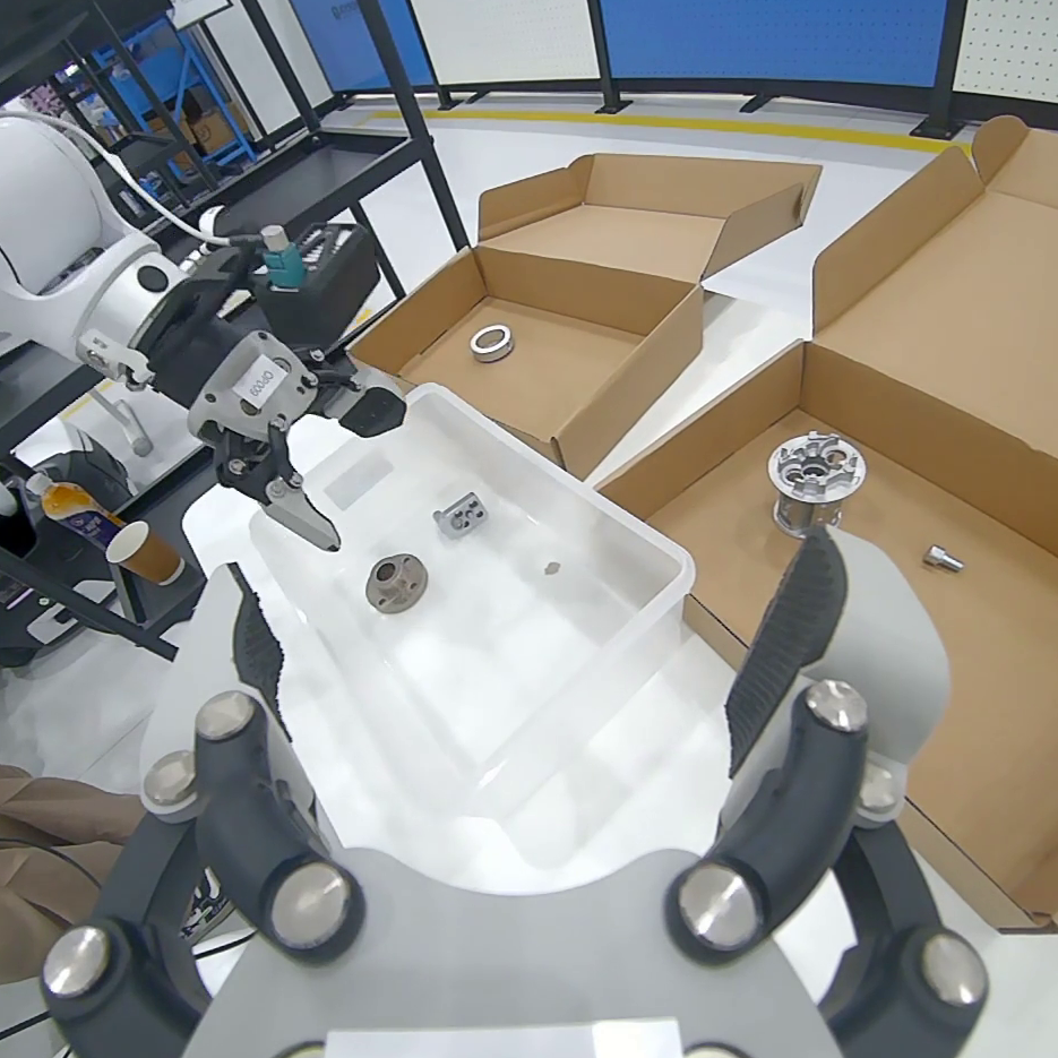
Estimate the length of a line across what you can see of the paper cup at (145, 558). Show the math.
Real size ~ 11.3 cm
Edges: (118, 533), (170, 582)
Apparent size = sqrt((170 - 118)**2 + (582 - 533)**2) = 71 px
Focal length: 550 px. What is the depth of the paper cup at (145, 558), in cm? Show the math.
Depth = focal length * real size / apparent size = 550 * 11.3 / 71 = 87.5 cm
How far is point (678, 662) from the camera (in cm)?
36.2
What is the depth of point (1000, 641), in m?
0.311
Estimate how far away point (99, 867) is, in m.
0.765
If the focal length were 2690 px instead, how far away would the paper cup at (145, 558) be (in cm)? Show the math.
Depth = focal length * real size / apparent size = 2690 * 11.3 / 71 = 428.1 cm
